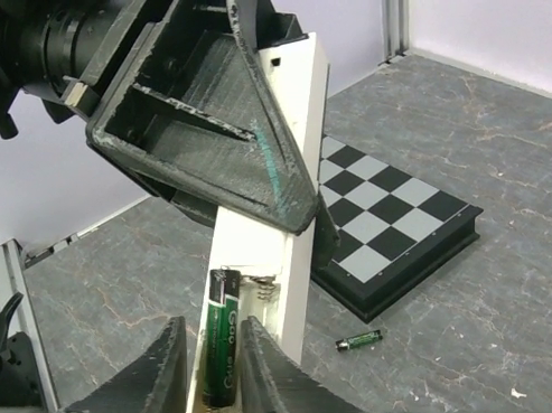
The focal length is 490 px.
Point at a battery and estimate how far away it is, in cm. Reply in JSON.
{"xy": [220, 388], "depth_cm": 14.7}
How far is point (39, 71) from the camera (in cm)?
23.5
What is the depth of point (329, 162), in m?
0.588
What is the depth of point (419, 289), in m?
0.475
